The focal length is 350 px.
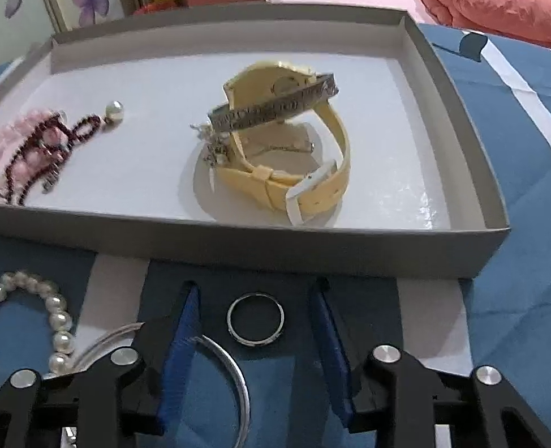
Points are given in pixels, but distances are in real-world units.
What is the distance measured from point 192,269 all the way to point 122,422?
8.6 cm

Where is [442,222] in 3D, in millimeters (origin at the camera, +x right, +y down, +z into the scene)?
(75, 0, 145)

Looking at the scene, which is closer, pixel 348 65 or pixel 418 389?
pixel 418 389

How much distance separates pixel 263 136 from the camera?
0.592 ft

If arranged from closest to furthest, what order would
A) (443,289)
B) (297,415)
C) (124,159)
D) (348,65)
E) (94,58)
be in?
1. (297,415)
2. (443,289)
3. (124,159)
4. (348,65)
5. (94,58)

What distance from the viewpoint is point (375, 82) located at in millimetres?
212

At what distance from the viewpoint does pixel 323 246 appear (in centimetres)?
11.4

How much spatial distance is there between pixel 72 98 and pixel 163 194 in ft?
0.490

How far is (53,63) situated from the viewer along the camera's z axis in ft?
0.855

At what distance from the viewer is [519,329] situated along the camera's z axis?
0.113m

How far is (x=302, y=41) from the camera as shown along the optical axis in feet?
0.788

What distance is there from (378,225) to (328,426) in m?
0.084

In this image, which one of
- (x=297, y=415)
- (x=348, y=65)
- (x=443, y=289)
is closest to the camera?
(x=297, y=415)

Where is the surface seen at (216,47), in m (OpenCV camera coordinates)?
(-0.045, -0.139, 0.248)

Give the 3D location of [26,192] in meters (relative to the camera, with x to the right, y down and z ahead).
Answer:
(-0.148, -0.017, 0.169)

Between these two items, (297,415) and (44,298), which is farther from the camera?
(44,298)

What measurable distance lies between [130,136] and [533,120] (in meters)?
0.272

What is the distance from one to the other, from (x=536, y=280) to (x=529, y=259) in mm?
11

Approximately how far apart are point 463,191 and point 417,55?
0.378 ft

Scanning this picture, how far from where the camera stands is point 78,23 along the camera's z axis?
124.7cm

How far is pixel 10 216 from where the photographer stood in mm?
128

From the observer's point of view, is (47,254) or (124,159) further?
(124,159)

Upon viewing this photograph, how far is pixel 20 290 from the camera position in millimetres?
135
